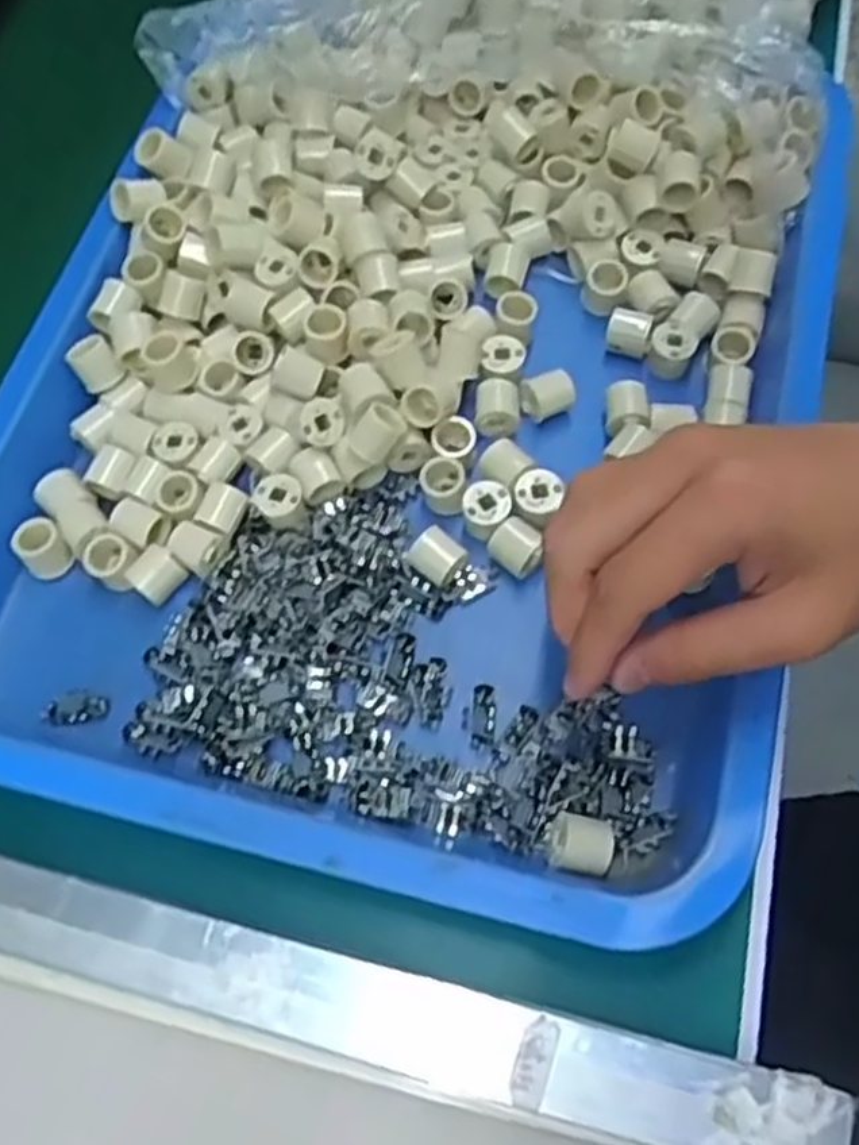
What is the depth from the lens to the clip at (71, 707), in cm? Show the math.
Edge pixels: (41, 714), (110, 706)
True size across the line of sight ≈ 2.8 cm
Apparent size = √((110 − 41)² + (714 − 706)²) = 69 px
Focal length ≈ 980 px
Distance from the camera = focal length × true size ÷ apparent size = 980 × 2.8 ÷ 69 = 39.8 cm
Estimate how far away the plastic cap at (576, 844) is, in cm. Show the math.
Edge pixels: (546, 837), (614, 851)
True size across the line of sight ≈ 2.5 cm
Apparent size = √((614 − 546)² + (851 − 837)²) = 69 px
Distance from the camera = focal length × true size ÷ apparent size = 980 × 2.5 ÷ 69 = 35.5 cm
